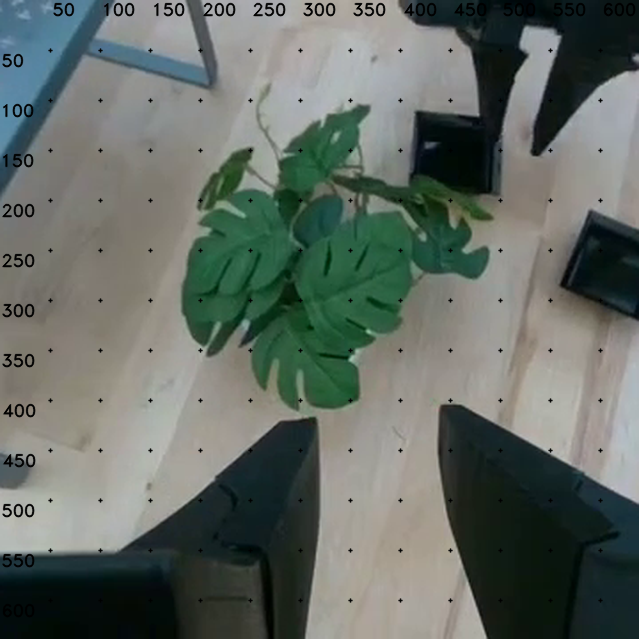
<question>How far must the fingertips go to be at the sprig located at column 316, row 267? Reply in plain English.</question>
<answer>The distance separating the sprig located at column 316, row 267 from the fingertips is 0.141 m.</answer>
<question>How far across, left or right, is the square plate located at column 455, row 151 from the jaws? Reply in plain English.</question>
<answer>Taken left-right from the claw, the square plate located at column 455, row 151 is located 0.084 m right.</answer>
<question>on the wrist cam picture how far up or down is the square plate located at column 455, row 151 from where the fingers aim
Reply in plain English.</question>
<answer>In the gripper frame, the vertical correction needed to align with the square plate located at column 455, row 151 is 0.032 m up.</answer>
